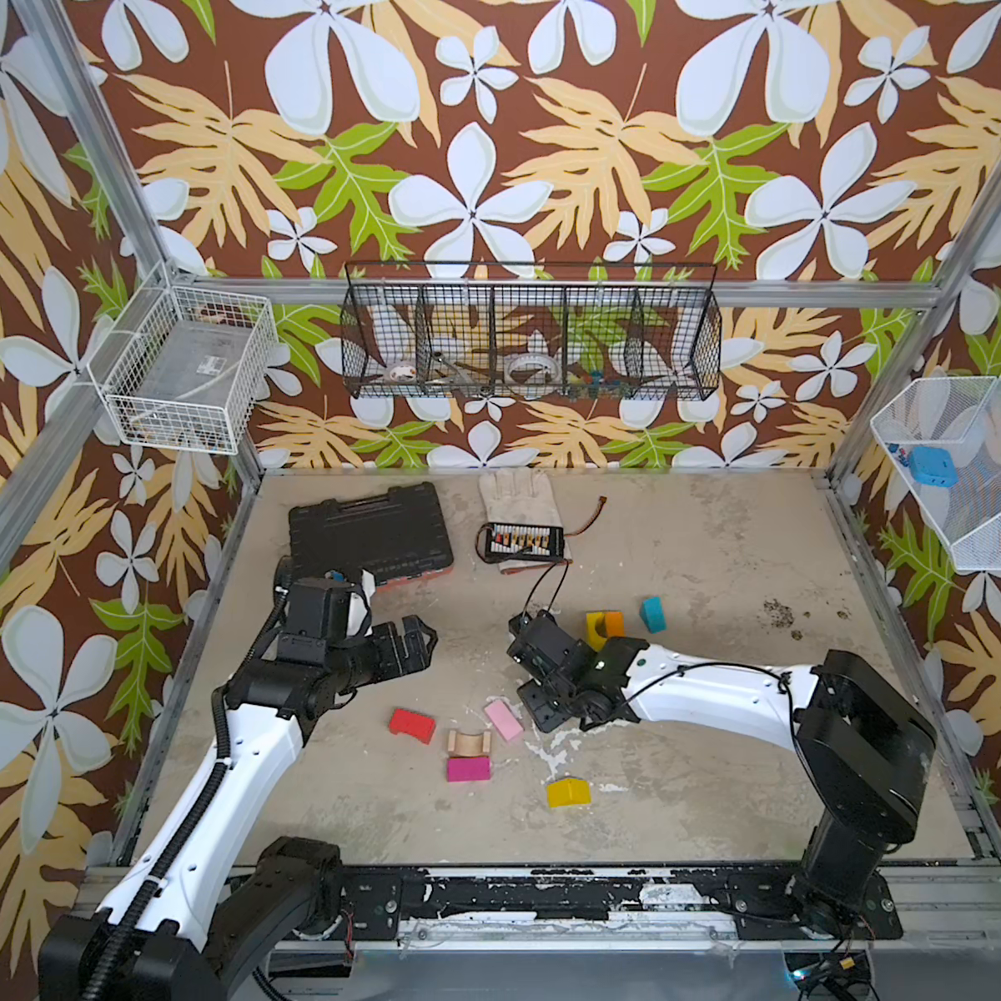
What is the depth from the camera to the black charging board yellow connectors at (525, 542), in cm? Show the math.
Real span ≈ 14.7 cm
Edges: (484, 542), (566, 542)
Span in pixels = 566 - 484 = 82 px
Focal length ≈ 610 px
Depth = focal length × real span / span in pixels = 610 × 14.7 / 82 = 109.4 cm
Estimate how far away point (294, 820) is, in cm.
82.2
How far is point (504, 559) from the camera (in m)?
1.061
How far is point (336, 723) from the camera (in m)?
0.905
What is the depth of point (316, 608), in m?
0.608
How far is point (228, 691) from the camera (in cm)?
54.8
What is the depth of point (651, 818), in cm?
82.6
